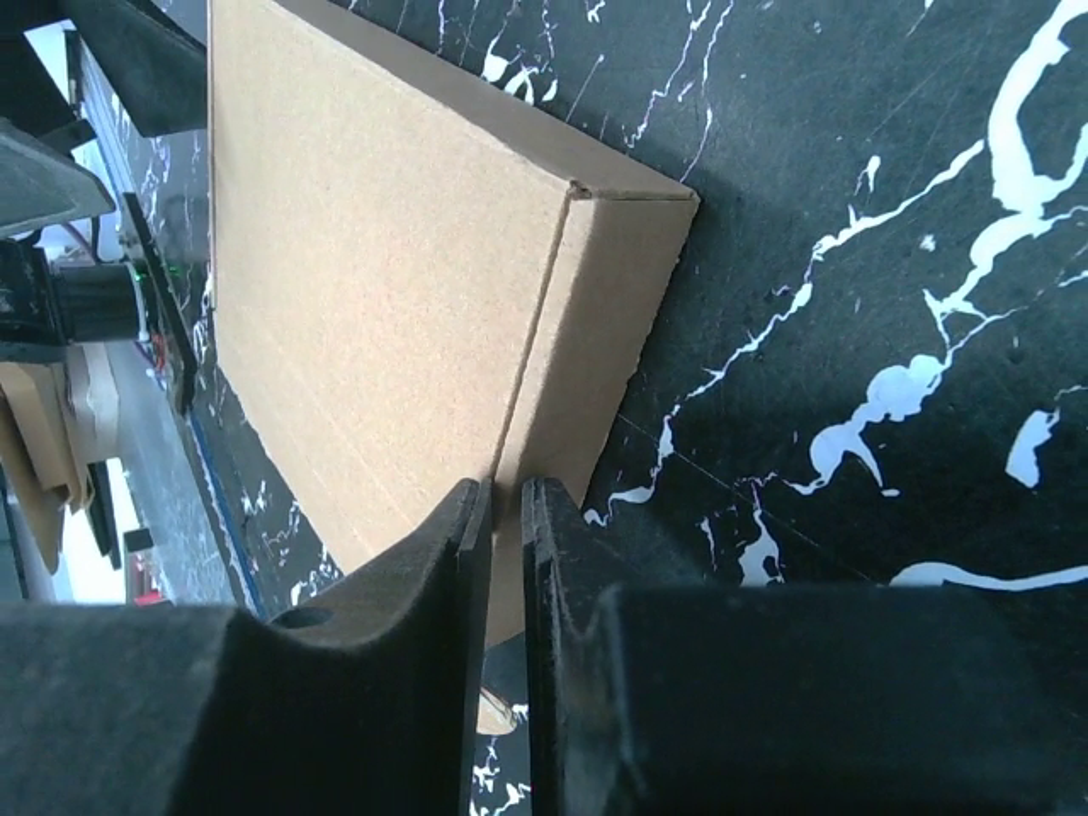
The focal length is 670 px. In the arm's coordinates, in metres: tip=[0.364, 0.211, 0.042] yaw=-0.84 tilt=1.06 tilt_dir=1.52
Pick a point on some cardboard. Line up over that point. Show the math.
Cardboard: at (444, 264)
Spot straight below the gripper: (508, 489)
Error right in the picture ≈ -0.014 m
Error up in the picture ≈ 0.049 m
Picture right, in the arm's axes = (cos(yaw), sin(yaw)) = (cos(-0.84), sin(-0.84)) = (0.667, -0.745)
Picture up, in the arm's axes = (-sin(yaw), cos(yaw)) = (0.745, 0.667)
Move = error right · picture right + error up · picture up = -0.014 · (0.667, -0.745) + 0.049 · (0.745, 0.667) = (0.027, 0.043) m
Goal = tip + move = (0.364, 0.211) + (0.027, 0.043) = (0.391, 0.254) m
Length of the move = √(0.027² + 0.043²) = 0.051 m
Lined up before moving (within 0.02 m)? 0.051 ≥ 0.02, so no
